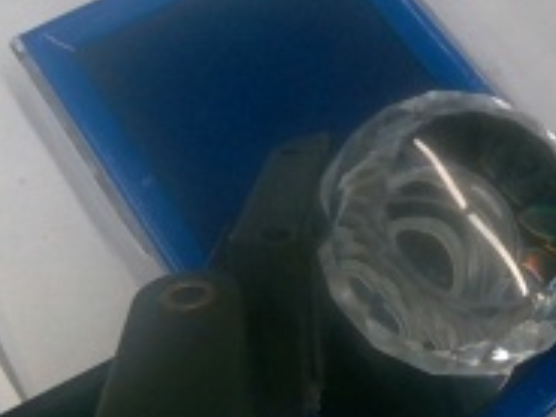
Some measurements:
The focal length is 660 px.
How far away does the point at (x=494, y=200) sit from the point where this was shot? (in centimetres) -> 8.1 cm.
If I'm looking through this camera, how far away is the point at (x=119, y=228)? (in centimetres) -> 15.7 cm.
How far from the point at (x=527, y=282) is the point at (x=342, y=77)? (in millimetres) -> 87 mm.
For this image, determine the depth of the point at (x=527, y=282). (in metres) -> 0.078 m.
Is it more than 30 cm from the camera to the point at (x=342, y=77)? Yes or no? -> No.
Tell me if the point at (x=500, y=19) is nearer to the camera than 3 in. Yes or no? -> No.
